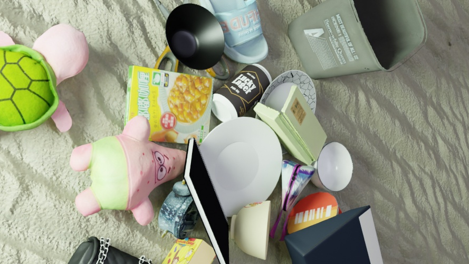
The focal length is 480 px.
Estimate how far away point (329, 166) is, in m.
1.08
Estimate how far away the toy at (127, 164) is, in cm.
84.6
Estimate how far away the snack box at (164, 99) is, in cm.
90.8
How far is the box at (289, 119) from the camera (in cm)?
101.3
